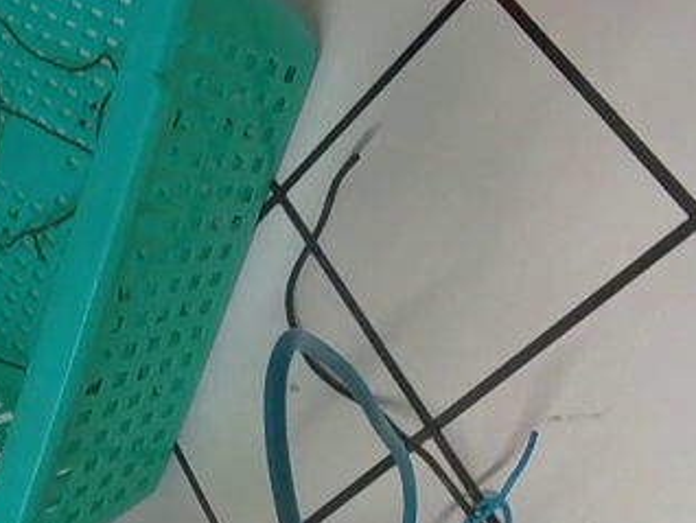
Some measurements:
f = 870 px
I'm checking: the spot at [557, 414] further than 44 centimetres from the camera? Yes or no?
No

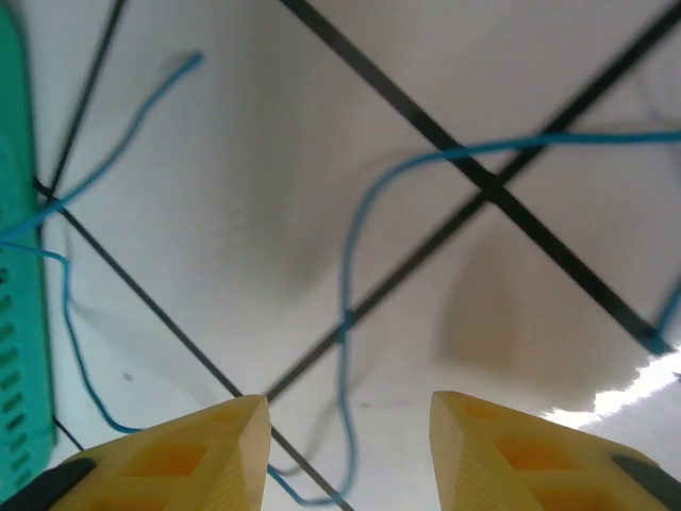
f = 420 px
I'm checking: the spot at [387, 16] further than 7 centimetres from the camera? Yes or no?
Yes

